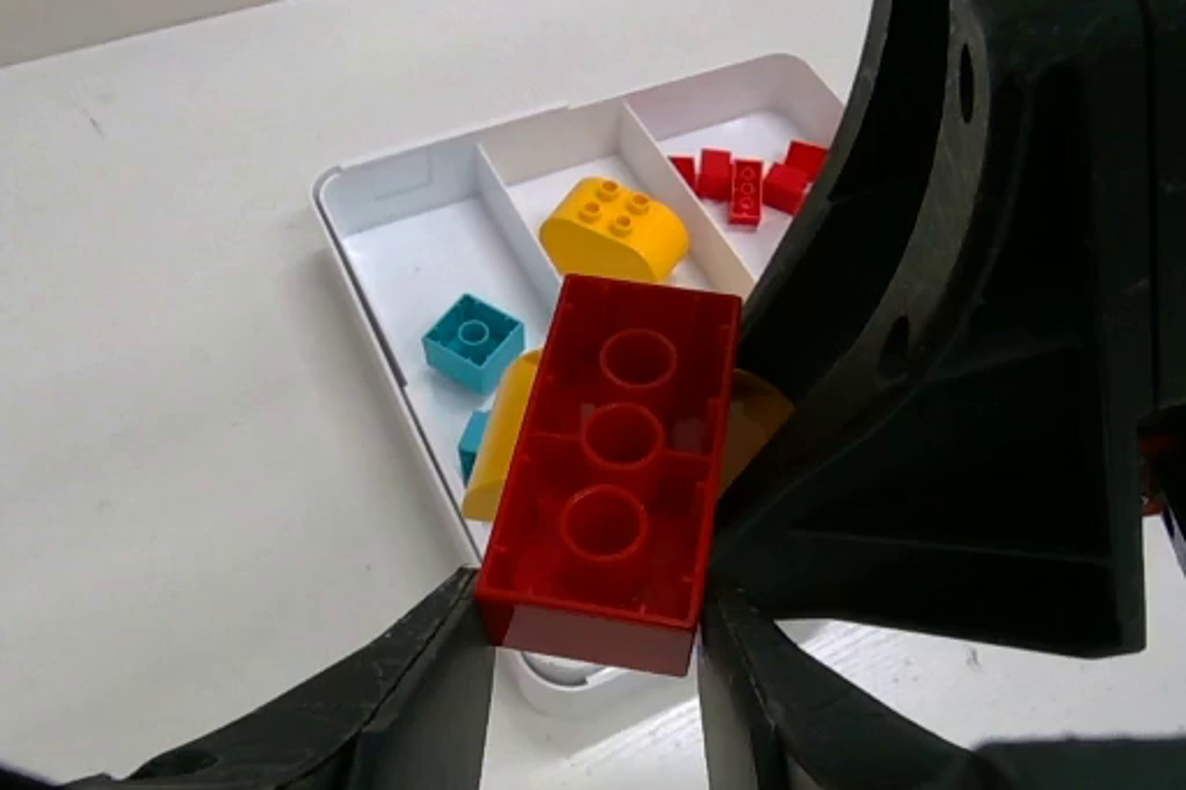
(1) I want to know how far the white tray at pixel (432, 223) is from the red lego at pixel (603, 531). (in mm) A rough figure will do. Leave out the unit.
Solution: 351
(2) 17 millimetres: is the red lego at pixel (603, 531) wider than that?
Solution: yep
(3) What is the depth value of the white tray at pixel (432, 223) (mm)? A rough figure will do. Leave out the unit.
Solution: 446
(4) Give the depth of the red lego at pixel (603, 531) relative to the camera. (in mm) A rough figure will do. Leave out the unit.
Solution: 137
